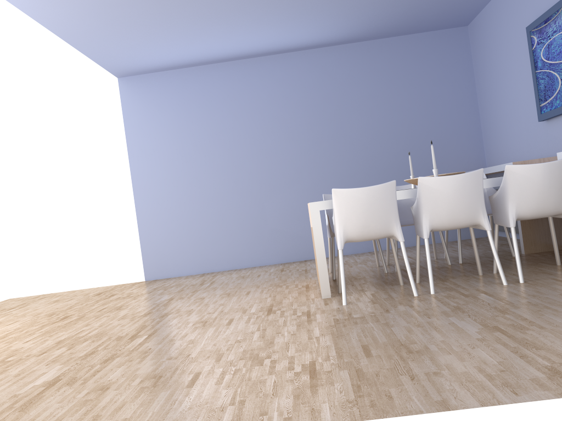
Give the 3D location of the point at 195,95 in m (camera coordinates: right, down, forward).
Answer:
(-1.12, -1.51, 6.35)

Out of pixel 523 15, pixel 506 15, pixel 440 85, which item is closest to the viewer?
pixel 523 15

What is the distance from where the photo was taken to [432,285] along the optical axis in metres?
3.27

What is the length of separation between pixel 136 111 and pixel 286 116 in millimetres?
1968

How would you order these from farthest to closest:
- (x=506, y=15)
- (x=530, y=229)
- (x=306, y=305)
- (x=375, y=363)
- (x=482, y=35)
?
(x=482, y=35) → (x=506, y=15) → (x=530, y=229) → (x=306, y=305) → (x=375, y=363)

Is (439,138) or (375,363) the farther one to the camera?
(439,138)

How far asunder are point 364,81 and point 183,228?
302cm

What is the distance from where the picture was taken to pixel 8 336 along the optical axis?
12.4 ft

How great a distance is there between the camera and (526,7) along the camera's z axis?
4692 mm

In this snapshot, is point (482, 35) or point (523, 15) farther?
point (482, 35)

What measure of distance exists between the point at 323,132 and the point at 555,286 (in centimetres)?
378

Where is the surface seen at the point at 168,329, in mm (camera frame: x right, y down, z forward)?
(-754, 798, 3268)

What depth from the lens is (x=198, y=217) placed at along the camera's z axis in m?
6.36

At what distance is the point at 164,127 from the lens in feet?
20.9

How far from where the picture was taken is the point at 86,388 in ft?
7.32

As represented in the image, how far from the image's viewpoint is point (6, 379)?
258cm

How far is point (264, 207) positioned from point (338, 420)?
4.83m

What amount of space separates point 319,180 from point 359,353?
422 cm

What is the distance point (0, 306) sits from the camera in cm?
575

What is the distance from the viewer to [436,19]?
19.0ft

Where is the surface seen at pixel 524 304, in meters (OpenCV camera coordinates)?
(1.34, 0.52, 2.67)

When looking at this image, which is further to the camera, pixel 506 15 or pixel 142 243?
pixel 142 243

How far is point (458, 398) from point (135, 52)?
16.9 feet
